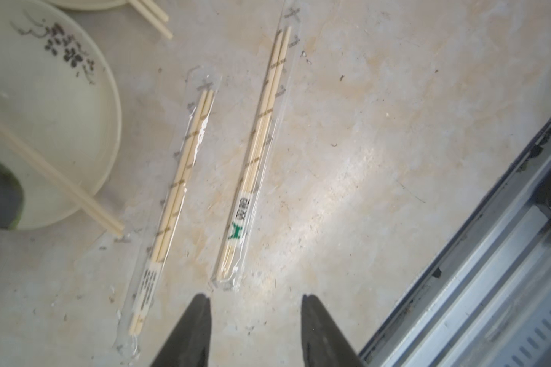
- The logo sleeve seen at x=239, y=219 — how far ahead of the fingertips along the approach axis (mm)?
= 104
- Estimate how far the logo sleeve seen at x=239, y=219 sits to the left or right of the gripper tips. Give it in mm. Count right as positive.
= -8
